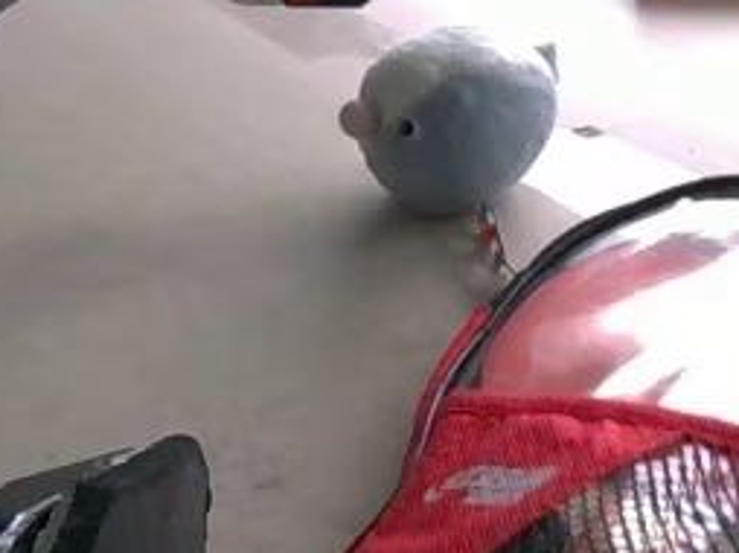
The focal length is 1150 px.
Operator: Judging by the image, how wide do you think the small grey plush ball is in cm?
Robot: 7 centimetres.
